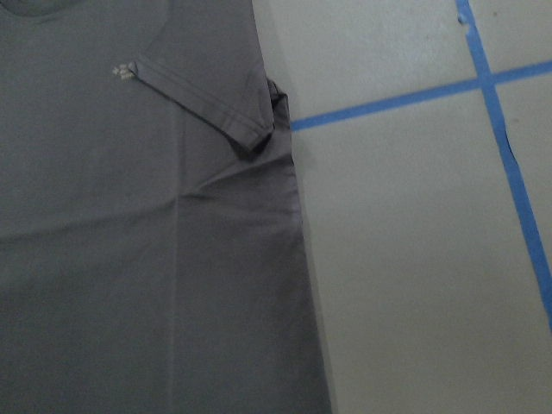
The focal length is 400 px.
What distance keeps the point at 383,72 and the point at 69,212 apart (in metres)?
0.316

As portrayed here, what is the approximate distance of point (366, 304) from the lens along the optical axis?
29.6cm

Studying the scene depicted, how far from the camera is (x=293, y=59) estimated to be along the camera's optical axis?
359 mm

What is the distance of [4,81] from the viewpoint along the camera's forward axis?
0.447 meters

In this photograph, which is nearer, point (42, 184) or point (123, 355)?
point (123, 355)

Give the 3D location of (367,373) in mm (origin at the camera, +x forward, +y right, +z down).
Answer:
(286, 65, 121)

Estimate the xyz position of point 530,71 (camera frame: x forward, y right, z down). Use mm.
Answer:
(303, 193, -103)

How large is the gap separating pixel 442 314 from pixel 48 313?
33.6cm

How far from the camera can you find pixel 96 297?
355 mm

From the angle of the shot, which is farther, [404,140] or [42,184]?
[42,184]

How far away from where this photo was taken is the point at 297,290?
1.020 feet

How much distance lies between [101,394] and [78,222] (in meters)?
0.155

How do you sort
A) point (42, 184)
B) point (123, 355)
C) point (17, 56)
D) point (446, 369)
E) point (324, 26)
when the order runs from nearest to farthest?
point (446, 369)
point (123, 355)
point (324, 26)
point (42, 184)
point (17, 56)

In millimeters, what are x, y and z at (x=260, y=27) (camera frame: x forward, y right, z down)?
(377, -16, -169)

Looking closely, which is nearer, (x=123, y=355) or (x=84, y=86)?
(x=123, y=355)

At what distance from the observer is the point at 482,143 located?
0.300 meters

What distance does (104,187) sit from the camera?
37.9cm

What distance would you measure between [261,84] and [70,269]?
24.5 centimetres

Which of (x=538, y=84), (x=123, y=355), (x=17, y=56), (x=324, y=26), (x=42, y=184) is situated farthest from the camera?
(x=17, y=56)

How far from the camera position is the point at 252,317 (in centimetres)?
31.5

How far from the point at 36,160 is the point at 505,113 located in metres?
0.433

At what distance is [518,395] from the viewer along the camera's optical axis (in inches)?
10.21

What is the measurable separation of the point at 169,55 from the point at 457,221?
1.004 ft
